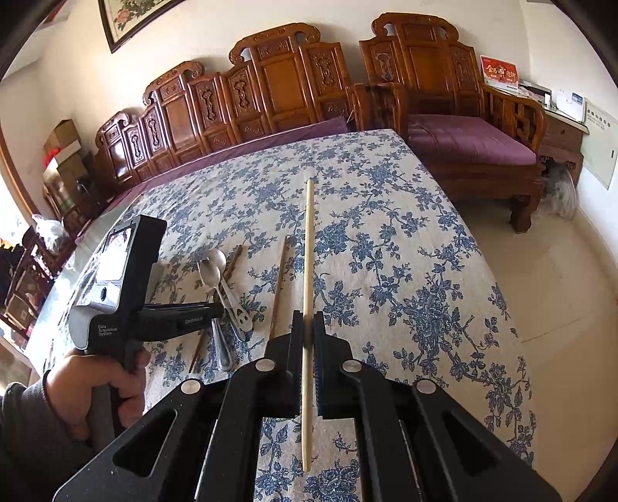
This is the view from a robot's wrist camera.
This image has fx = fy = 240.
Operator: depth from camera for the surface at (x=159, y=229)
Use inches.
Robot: 6.8
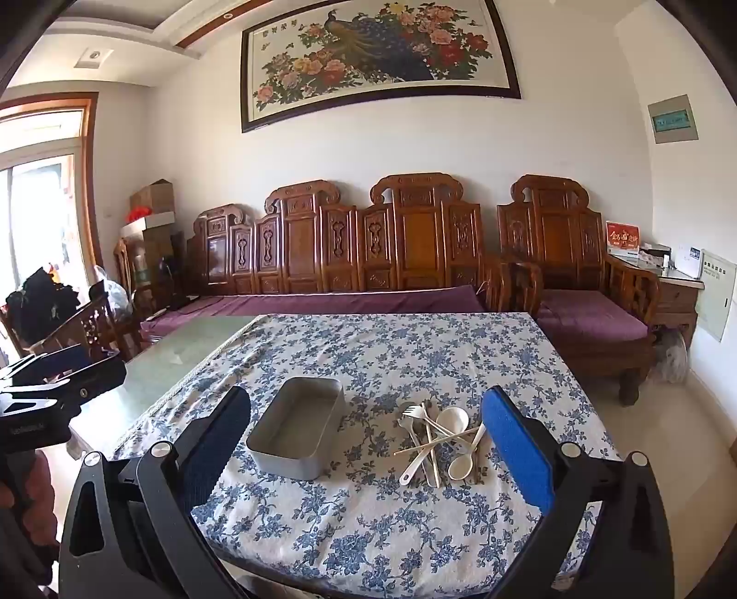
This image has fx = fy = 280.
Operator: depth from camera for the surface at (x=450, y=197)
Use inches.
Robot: 56.7
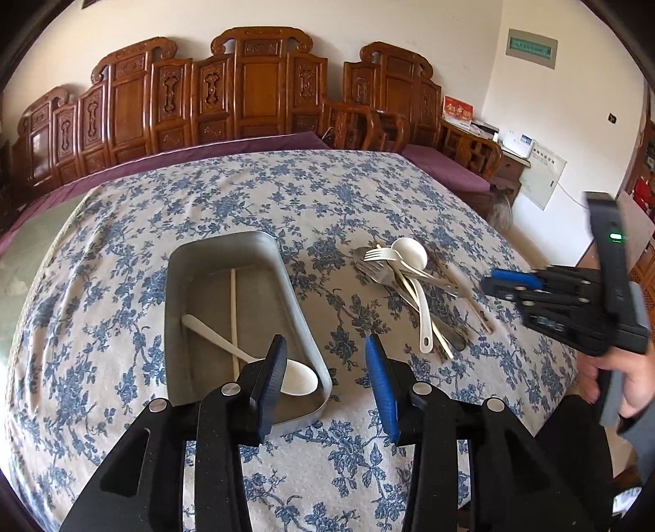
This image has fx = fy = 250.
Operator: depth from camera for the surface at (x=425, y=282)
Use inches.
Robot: 13.1
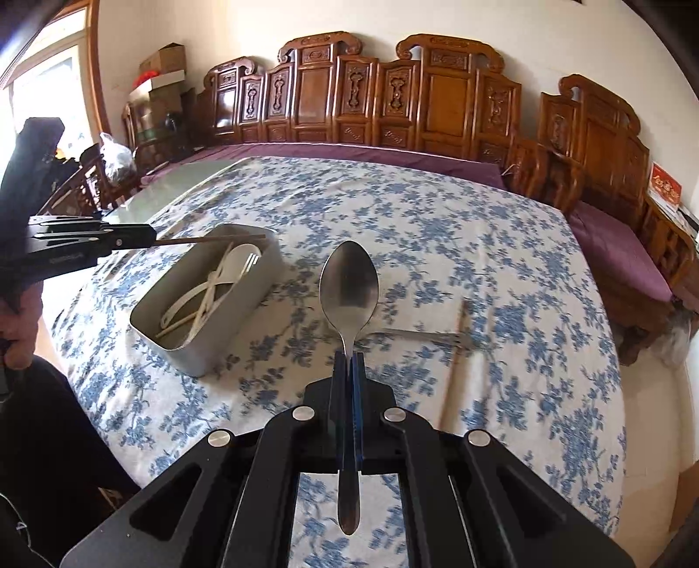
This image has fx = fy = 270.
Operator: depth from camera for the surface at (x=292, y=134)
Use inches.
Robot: 52.8
